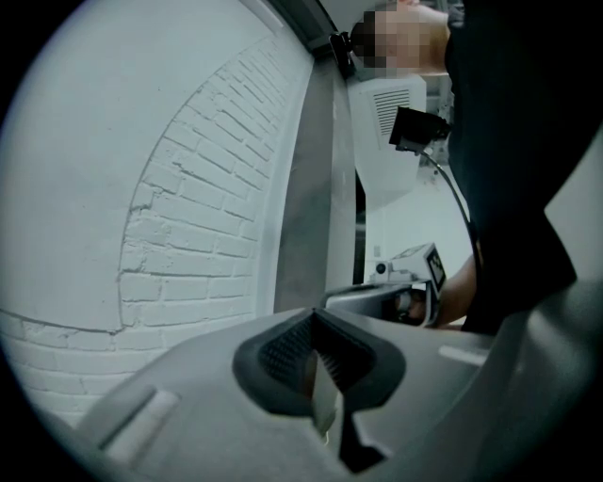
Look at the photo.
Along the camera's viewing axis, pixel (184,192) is 0.28m out.
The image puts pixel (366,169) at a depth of 2.04m.
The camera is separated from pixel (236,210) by 0.42m.
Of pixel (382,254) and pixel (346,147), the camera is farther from pixel (382,254).
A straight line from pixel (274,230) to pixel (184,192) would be 0.33m long.
